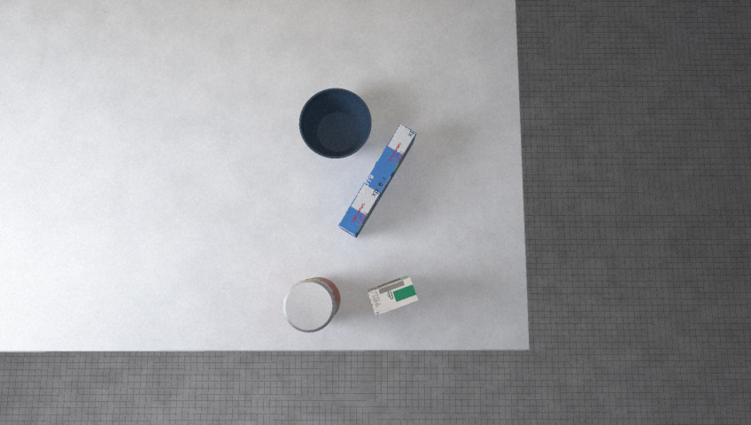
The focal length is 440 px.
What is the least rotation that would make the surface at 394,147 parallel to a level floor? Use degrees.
About 0°.
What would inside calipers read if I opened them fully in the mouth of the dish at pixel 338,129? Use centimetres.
About 11.1 centimeters.
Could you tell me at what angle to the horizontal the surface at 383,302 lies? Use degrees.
About 0°.
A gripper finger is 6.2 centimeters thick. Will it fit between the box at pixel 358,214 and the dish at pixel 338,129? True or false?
False.
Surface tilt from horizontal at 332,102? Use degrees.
About 65°.
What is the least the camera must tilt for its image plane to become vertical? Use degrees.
About 83°.
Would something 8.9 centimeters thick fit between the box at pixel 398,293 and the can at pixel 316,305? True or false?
False.
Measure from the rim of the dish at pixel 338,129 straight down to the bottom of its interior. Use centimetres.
About 4.9 centimeters.
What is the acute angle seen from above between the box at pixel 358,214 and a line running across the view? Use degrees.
About 59°.
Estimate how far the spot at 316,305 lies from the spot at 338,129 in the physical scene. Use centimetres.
About 30.8 centimeters.
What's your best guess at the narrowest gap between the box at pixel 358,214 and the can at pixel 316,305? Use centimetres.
About 8.2 centimeters.
